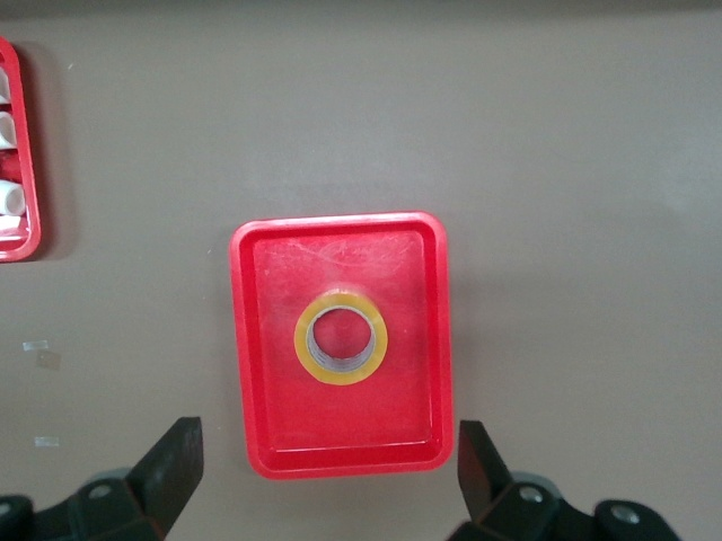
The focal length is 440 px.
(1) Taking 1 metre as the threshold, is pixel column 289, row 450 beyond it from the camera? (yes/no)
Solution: No
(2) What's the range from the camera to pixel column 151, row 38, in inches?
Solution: About 21.0 inches
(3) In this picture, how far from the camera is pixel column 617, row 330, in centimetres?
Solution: About 57.7 centimetres
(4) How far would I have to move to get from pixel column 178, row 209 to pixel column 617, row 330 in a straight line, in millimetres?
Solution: About 595 millimetres
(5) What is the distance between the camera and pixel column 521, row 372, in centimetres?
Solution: About 58.1 centimetres
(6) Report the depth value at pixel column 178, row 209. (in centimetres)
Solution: About 55.3 centimetres
